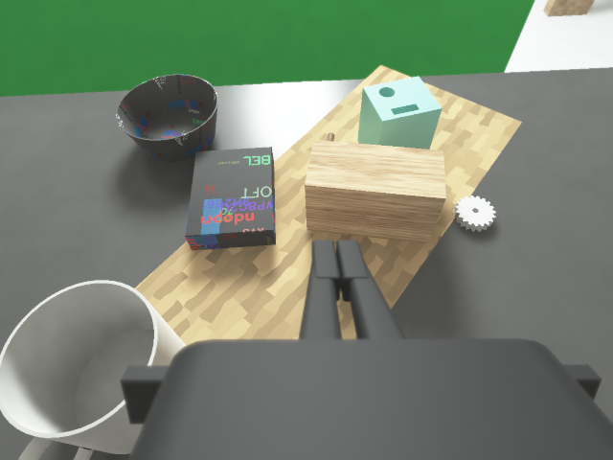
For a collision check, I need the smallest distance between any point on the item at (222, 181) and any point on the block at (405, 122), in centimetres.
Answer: 10.7
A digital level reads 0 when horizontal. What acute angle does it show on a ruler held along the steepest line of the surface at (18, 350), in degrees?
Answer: 90
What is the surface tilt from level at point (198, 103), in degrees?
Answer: 74
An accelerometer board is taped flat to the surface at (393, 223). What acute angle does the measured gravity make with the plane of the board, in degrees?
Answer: 0
